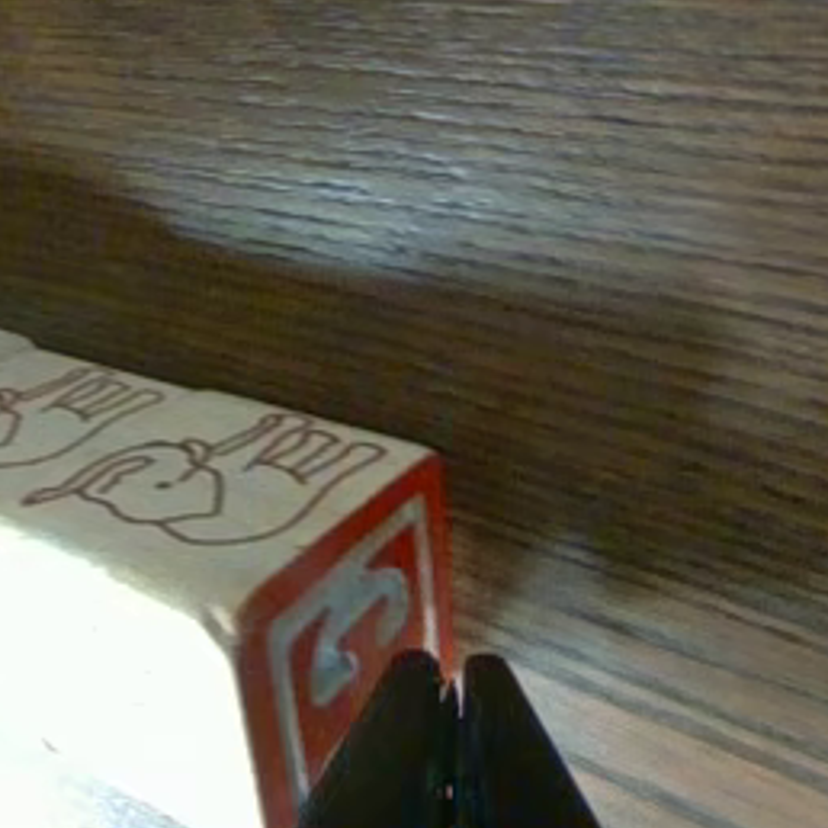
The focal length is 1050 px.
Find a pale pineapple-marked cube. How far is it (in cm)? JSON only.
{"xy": [149, 579], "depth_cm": 8.4}
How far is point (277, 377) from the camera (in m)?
0.111
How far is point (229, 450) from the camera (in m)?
0.102
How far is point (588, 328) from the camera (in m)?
0.088
